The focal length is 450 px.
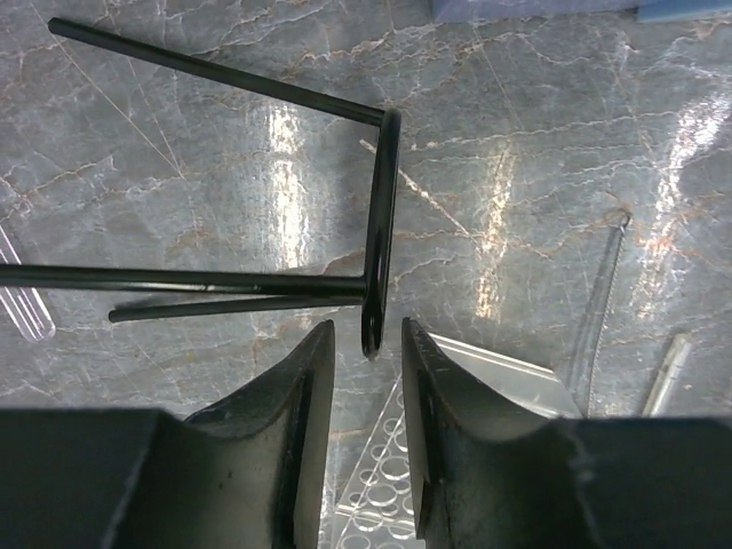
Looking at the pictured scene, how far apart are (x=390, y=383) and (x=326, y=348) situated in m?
0.11

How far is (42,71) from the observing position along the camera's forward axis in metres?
0.17

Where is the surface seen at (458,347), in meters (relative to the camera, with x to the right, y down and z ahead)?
(0.040, 0.033, 0.210)

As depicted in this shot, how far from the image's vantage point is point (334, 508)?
0.864 ft

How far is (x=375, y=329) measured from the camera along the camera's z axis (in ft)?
0.41

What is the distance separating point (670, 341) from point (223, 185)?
221 millimetres

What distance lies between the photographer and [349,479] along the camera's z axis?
254 millimetres

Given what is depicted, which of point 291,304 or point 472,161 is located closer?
point 472,161

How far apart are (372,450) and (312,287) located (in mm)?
160

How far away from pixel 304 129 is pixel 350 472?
18.5cm

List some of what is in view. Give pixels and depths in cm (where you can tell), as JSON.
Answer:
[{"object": "bench", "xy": [515, 183], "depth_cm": 18.4}, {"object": "black wire ring", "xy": [380, 217]}]

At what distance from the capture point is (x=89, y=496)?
0.03m

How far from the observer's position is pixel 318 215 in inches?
7.46

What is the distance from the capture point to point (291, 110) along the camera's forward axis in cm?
17.2

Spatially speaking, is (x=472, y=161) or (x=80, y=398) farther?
(x=80, y=398)

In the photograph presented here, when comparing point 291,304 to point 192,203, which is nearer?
point 192,203

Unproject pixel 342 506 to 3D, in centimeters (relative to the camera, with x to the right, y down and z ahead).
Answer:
(-1.8, 13.6, 26.3)

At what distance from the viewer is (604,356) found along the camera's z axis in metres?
0.22
